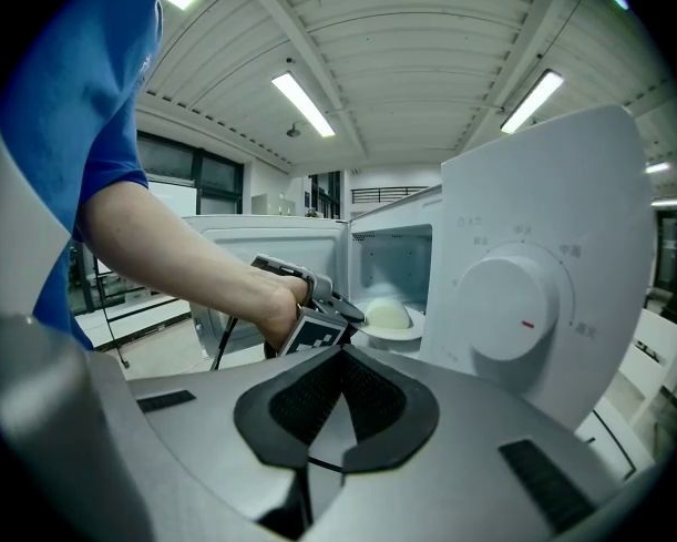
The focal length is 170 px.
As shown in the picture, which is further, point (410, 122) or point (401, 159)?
point (401, 159)

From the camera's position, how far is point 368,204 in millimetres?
6349

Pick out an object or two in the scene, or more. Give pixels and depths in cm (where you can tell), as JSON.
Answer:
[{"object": "dish", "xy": [413, 325], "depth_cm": 27.1}, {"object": "dial", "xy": [506, 309]}]

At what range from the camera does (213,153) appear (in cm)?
219.8

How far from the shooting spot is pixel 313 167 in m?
3.557

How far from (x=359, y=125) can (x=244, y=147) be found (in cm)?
206.0

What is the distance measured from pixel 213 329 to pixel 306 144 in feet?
11.922

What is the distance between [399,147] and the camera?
2.762 m

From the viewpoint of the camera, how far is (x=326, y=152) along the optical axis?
122.54 inches

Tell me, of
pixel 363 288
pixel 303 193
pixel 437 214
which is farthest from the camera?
pixel 303 193

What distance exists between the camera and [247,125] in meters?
1.973

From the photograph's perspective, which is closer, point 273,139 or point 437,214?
point 437,214

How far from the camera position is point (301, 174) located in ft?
12.105

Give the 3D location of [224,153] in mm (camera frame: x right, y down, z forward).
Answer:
(-2066, -2079, 2281)

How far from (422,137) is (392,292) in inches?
131.36

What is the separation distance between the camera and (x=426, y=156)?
2682 mm

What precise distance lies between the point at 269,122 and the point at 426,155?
2.921 metres

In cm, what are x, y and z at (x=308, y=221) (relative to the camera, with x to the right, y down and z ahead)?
(-6.2, -10.3, 33.4)
